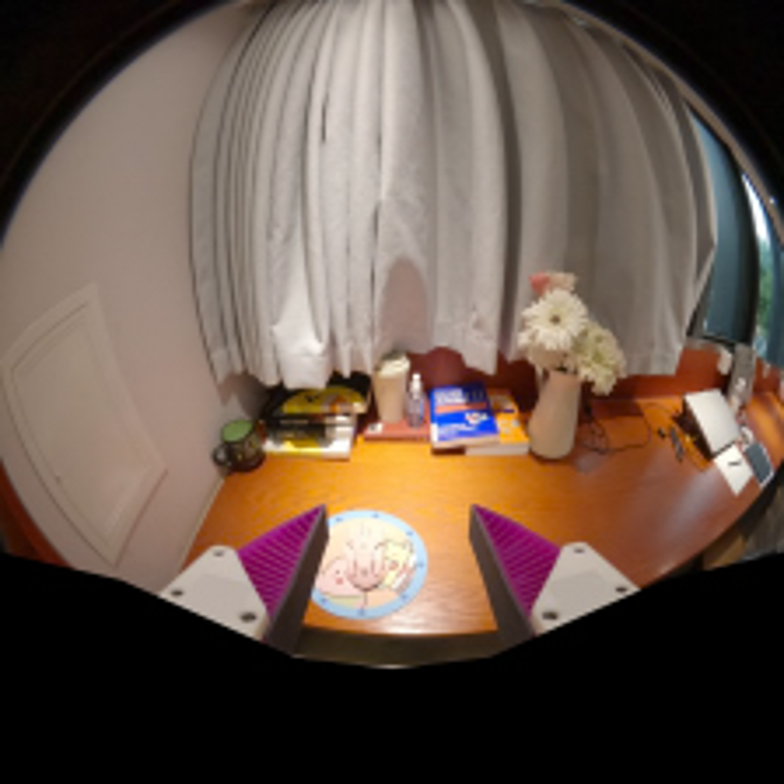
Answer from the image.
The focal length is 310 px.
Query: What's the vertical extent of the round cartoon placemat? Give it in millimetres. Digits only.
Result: 40
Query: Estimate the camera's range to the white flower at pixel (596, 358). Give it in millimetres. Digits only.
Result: 463
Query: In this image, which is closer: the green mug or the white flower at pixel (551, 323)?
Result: white flower
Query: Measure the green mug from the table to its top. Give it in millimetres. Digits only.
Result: 98
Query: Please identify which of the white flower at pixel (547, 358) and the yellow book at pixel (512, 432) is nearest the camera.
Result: white flower
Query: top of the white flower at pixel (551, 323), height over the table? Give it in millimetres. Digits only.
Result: 358
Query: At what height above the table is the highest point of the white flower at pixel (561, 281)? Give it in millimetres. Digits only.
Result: 391
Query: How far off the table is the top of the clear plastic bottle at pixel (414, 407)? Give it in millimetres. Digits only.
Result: 146
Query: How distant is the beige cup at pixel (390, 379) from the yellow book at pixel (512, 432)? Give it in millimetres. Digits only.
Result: 302
